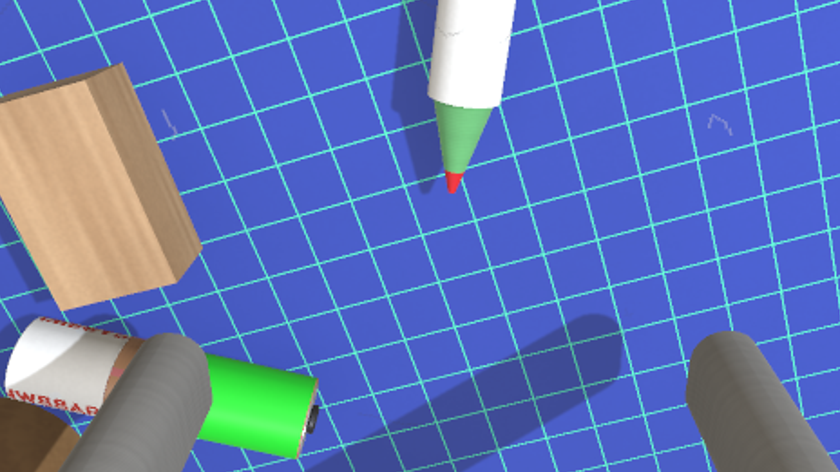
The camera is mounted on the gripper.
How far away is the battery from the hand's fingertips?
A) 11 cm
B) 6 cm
B

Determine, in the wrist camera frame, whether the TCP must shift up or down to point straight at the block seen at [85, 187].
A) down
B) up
B

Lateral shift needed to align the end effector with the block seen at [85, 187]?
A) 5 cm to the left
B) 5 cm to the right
A

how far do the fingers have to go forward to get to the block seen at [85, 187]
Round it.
1 cm

